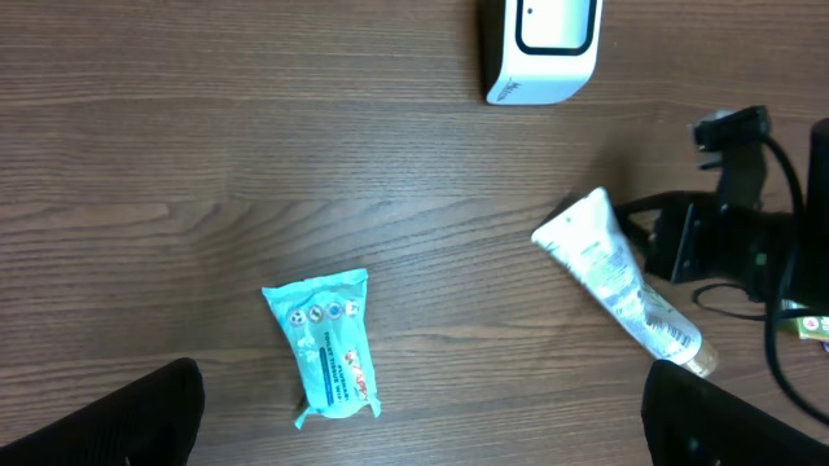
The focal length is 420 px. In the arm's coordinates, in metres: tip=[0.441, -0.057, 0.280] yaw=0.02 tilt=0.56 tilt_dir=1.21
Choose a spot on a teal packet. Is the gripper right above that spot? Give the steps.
Teal packet: pixel (317, 304)
Where the gripper would land: (343, 291)
Offset right in the image ≈ -0.021 m
Offset up in the image ≈ -0.011 m
Image right, in the arm's axes = (cos(yaw), sin(yaw)) = (cos(0.02), sin(0.02)) = (1.000, 0.020)
Image up, in the arm's axes = (-sin(yaw), cos(yaw)) = (-0.020, 1.000)
Move = offset right * image right + offset up * image up = -0.021 * (1.000, 0.020) + (-0.011) * (-0.020, 1.000) = (-0.021, -0.011) m
Goal = tip + move = (0.441, -0.057) + (-0.021, -0.011) = (0.420, -0.068) m
Distance to move = sqrt((-0.021)^2 + (-0.011)^2) = 0.024 m
Lined up (within 0.02 m)? 0.024 >= 0.02, so no
